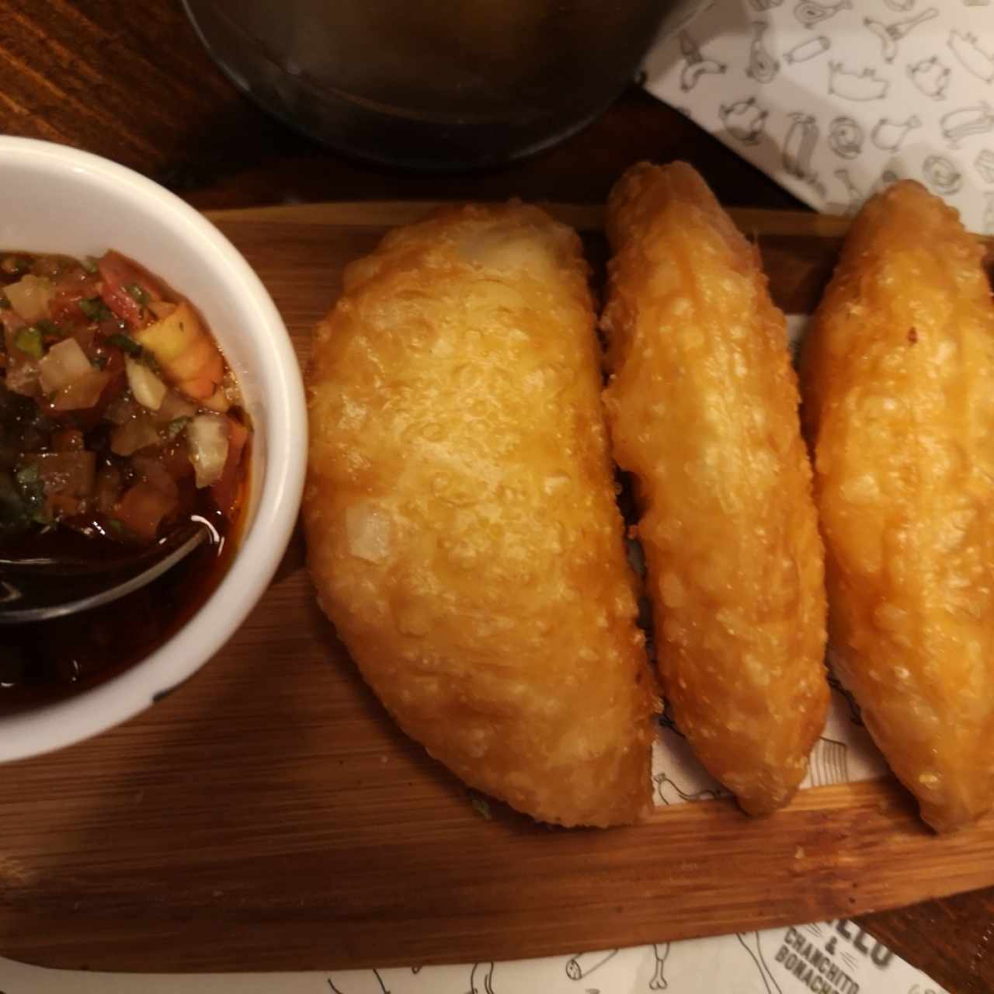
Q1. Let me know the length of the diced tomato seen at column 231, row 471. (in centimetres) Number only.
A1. 1.7

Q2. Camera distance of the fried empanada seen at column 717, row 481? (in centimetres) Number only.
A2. 27.2

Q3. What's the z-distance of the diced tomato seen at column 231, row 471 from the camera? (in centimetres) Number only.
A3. 25.0

